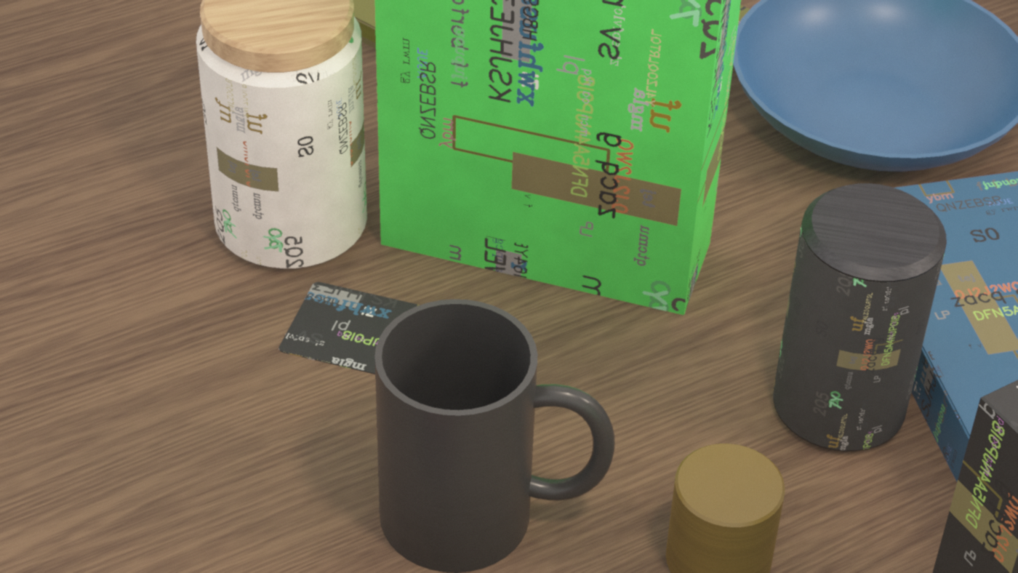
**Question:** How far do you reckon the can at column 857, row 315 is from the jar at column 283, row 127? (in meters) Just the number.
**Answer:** 0.295

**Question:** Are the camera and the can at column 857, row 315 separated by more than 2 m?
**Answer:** No

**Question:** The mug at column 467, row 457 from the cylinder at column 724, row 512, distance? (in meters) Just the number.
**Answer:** 0.116

